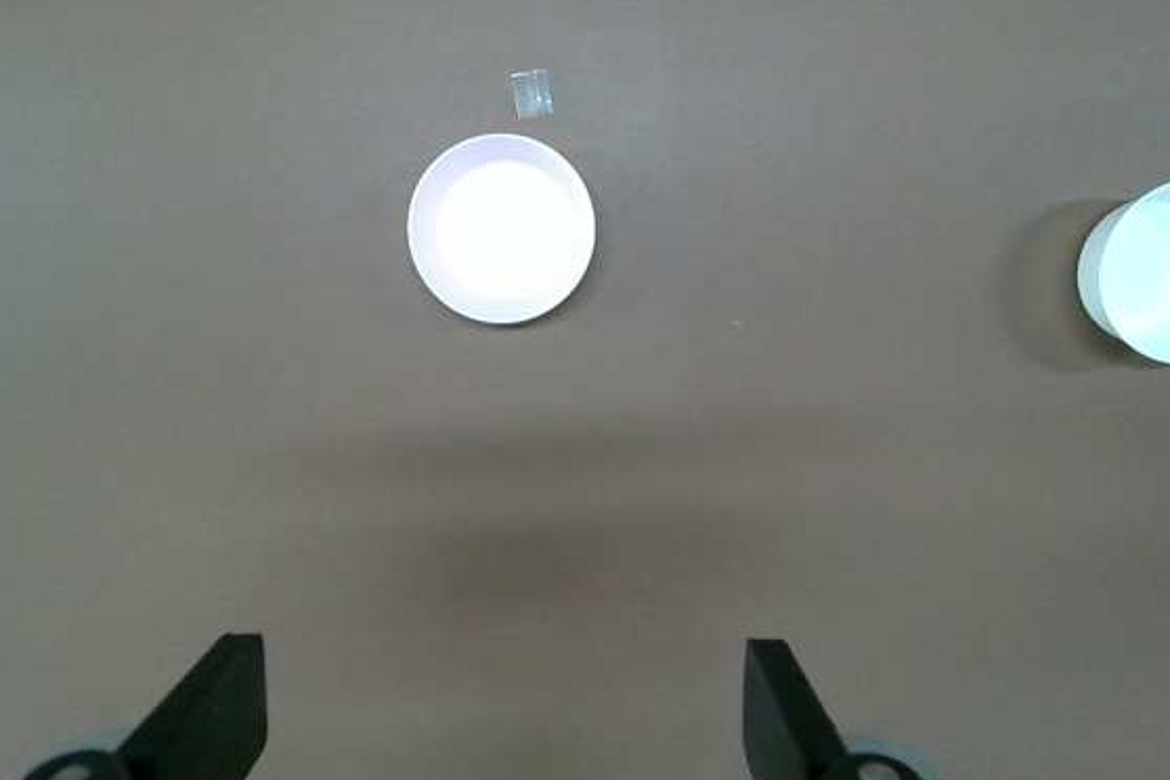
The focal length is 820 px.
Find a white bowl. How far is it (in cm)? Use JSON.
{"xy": [1160, 269], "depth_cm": 54.3}
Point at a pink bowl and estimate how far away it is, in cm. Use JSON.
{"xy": [500, 229], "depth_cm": 55.4}
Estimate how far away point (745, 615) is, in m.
0.589
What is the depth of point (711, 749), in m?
0.603
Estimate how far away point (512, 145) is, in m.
0.537
